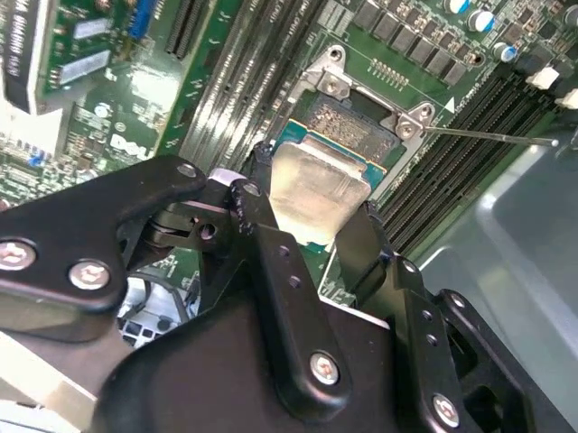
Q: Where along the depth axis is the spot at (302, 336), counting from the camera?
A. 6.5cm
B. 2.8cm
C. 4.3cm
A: A
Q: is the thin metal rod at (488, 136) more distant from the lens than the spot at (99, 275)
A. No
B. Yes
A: B
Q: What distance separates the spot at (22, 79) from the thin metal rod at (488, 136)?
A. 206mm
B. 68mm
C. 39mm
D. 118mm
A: A
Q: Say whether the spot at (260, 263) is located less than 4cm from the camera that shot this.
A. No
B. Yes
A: A
